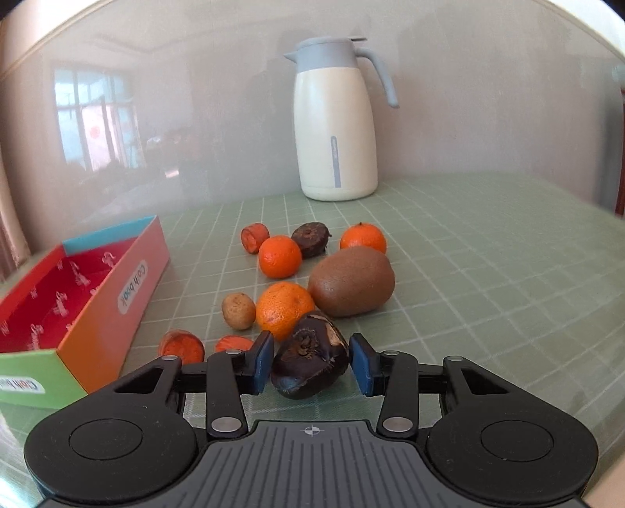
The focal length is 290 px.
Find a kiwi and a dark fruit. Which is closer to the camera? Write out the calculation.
Kiwi: pixel (352, 281), depth ≈ 18.5 cm
Dark fruit: pixel (311, 362), depth ≈ 12.3 cm
Comparison: 12.3 < 18.5
Closer to the camera: dark fruit
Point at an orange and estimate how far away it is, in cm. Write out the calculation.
Position in the image: (283, 309)
Edge pixels: (260, 329), (303, 287)
Span in the image = √((303 − 260)² + (329 − 287)²) = 60 px
Real span ≈ 3.8 cm
Distance = focal length × real span / span in the image = 290 × 3.8 / 60 = 18.4 cm
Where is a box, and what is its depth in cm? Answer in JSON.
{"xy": [98, 297], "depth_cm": 15.9}
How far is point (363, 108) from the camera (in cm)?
38.0
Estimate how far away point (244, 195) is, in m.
0.53
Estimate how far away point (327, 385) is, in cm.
12.5
